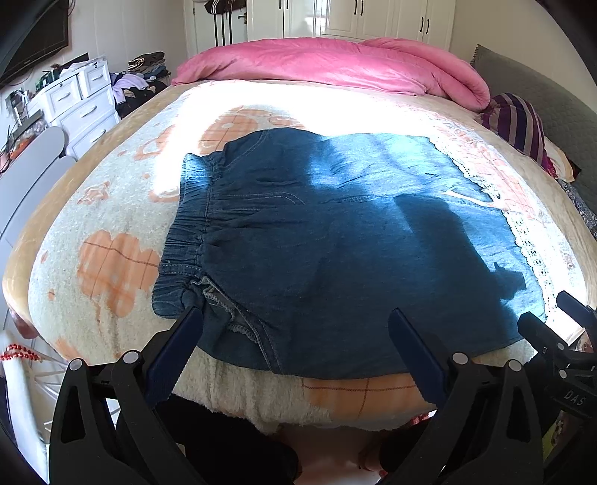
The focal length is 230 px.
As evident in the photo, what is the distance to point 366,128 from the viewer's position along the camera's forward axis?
40.4cm

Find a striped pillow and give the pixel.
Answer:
(516, 123)

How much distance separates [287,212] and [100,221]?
25.8 cm

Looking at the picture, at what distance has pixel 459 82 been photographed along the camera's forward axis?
76.6 cm

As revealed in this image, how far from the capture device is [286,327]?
15.5cm

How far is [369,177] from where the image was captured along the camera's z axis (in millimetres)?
275

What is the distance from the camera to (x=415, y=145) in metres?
0.373

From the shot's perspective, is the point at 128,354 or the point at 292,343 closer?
the point at 128,354

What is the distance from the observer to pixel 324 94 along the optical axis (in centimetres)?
54.9

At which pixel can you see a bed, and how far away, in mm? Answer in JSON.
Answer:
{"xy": [111, 238], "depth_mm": 212}

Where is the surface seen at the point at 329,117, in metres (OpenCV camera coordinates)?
(0.068, -0.271, 0.427)

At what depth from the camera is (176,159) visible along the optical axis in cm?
31.0

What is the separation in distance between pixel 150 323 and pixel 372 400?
0.201 m

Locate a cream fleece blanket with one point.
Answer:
[93,298]

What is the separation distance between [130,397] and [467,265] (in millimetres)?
290

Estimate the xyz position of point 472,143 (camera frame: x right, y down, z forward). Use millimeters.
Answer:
(482, -282, 444)

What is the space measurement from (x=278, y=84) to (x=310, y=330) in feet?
2.373

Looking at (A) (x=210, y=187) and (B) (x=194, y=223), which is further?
(A) (x=210, y=187)

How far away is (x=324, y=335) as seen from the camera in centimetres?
16.0

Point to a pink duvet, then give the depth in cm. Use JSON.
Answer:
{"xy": [335, 63], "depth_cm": 63.3}

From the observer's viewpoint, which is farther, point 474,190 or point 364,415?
point 474,190
